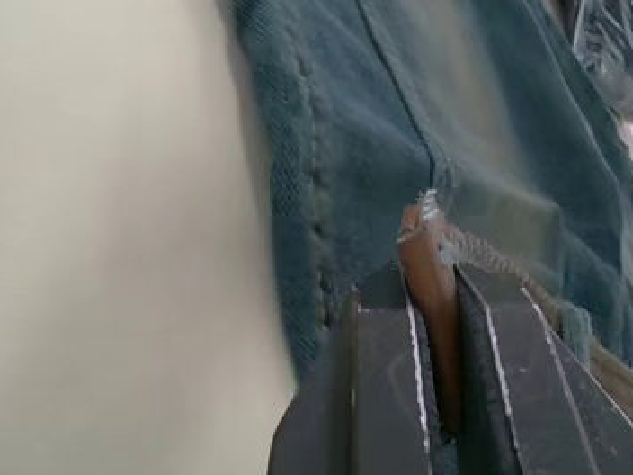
**How far off is the spot at <234, 277> from whoever took this picture?
A. 71 mm B. 290 mm C. 144 mm D. 585 mm**
C

**Relative to the spot at <317, 170>, how far back does the spot at <542, 135> sit?
A. 346 mm B. 178 mm**
B

**How far away from the viewer does the spot at <576, 250> sit?
A. 654 mm B. 319 mm C. 457 mm D. 936 mm**
B

**I'm trying to tell which is farther from the camera, the spot at <85, 94> or the spot at <495, 153>.
A. the spot at <495, 153> B. the spot at <85, 94>**
A

**How much distance separates the camera from the spot at <290, 22>?
A. 93 mm B. 361 mm C. 183 mm**
C

**Using depth, how far is the spot at <317, 170> from the spot at <85, 94>?
A. 35 mm B. 57 mm**
B

